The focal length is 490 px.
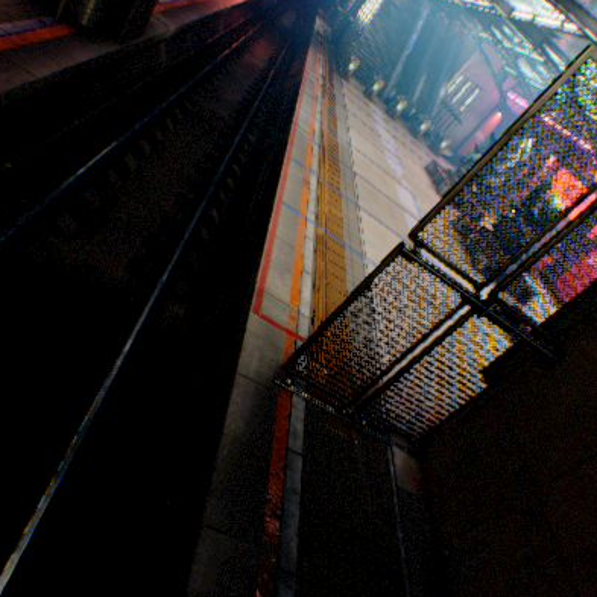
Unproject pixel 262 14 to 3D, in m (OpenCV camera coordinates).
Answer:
(-2.81, -22.65, 38.96)

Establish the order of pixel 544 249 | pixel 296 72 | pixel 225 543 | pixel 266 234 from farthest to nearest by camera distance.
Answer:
1. pixel 296 72
2. pixel 266 234
3. pixel 544 249
4. pixel 225 543

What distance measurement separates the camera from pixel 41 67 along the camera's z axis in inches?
330

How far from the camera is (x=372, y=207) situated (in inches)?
583

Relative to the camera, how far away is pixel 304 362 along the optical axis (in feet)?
21.2

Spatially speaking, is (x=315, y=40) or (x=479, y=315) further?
(x=315, y=40)

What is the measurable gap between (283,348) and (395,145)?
2149 centimetres

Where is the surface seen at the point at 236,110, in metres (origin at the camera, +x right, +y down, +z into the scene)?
(-2.15, -6.65, 17.25)

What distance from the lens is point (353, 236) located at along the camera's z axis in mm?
12024

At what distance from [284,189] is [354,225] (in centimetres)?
227

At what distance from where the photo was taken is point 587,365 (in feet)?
18.1

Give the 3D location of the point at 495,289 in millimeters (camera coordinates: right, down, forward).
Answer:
(2331, -108, 5636)

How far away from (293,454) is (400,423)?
6.71 feet

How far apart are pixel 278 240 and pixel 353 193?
19.7 feet

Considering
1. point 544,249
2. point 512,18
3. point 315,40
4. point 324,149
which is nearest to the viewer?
point 544,249

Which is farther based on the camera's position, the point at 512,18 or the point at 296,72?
the point at 296,72

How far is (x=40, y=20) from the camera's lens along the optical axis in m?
9.58

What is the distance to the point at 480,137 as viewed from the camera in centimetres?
3845

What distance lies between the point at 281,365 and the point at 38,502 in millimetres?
3205

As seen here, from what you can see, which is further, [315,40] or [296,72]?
[315,40]

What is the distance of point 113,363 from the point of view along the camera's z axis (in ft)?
20.2

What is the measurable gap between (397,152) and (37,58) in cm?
1883

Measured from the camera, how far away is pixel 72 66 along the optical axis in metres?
9.09
